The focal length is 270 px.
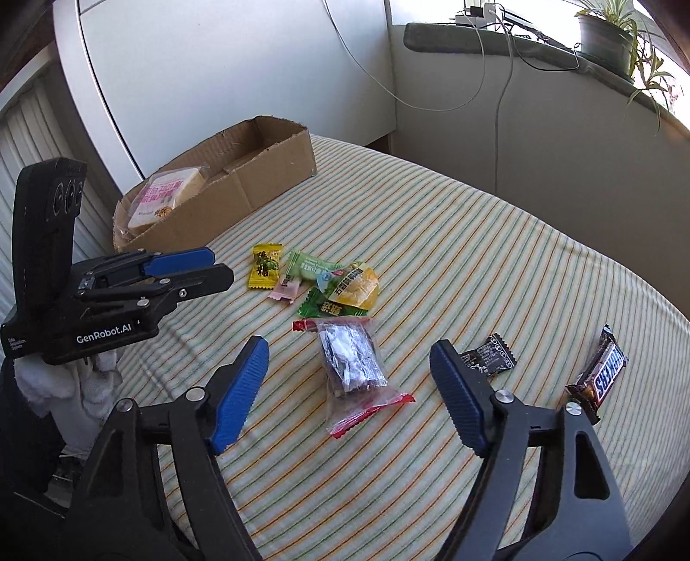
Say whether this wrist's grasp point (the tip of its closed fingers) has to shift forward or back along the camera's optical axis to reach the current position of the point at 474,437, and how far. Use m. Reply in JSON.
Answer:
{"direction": "back", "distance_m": 0.069}

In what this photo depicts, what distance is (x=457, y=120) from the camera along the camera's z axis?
1.653 ft

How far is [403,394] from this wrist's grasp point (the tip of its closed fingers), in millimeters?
52

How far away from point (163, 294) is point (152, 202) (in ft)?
0.653

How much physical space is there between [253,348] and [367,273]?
11.3 centimetres

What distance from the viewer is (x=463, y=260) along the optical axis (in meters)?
0.203

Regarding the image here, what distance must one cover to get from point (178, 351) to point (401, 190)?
26.4 cm

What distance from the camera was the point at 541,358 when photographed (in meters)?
0.141

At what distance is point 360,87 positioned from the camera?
1.633 ft

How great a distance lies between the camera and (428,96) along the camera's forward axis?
511 millimetres

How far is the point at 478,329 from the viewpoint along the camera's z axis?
0.165 m

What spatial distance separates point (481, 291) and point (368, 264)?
0.093 m

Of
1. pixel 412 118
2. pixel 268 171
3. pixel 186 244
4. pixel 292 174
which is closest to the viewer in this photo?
pixel 186 244

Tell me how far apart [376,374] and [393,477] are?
0.066 meters

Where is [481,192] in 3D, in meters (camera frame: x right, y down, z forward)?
(0.147, -0.088, 0.254)

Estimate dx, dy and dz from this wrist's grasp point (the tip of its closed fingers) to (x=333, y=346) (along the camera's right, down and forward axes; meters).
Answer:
(-0.008, 0.002, 0.005)

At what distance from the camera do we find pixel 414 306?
18.5 cm

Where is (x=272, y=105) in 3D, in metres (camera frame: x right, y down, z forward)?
(-0.131, -0.295, 0.391)

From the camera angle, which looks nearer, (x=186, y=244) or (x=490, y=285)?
(x=490, y=285)

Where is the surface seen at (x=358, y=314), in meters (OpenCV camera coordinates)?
(0.008, 0.029, 0.184)

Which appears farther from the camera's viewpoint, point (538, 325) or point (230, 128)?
point (230, 128)

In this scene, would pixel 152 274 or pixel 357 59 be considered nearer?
pixel 152 274

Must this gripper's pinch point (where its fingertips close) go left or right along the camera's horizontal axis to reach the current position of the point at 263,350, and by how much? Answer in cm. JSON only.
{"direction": "left", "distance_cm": 3.6}

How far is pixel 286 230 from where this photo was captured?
25.5 cm

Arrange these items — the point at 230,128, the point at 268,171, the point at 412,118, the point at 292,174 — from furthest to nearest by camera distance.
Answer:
the point at 412,118, the point at 230,128, the point at 292,174, the point at 268,171

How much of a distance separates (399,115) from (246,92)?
1.419ft

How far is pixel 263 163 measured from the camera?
251 millimetres
